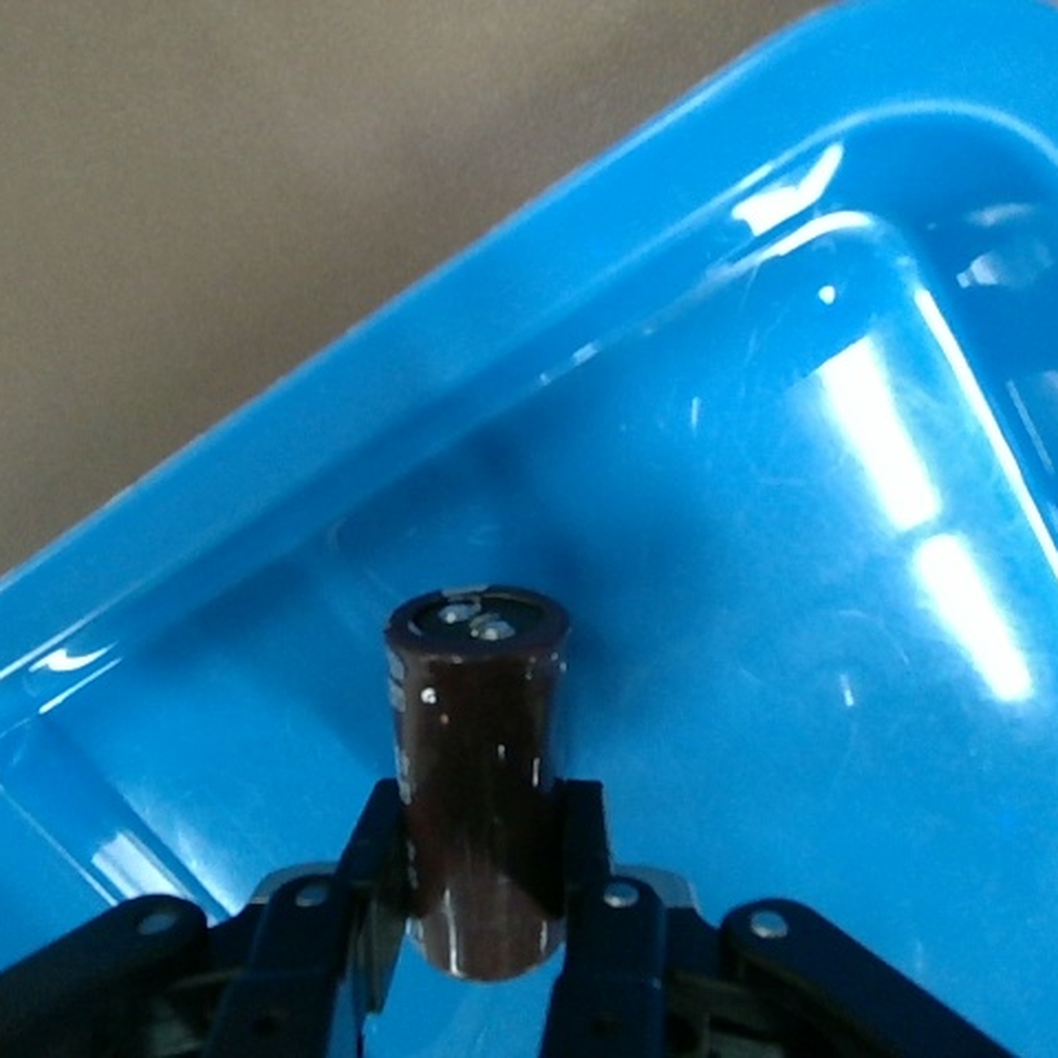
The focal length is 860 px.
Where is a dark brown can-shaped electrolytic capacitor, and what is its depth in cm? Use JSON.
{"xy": [477, 655], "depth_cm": 12.2}
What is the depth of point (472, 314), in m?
0.111
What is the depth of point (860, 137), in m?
0.105
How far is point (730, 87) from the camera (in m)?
0.100
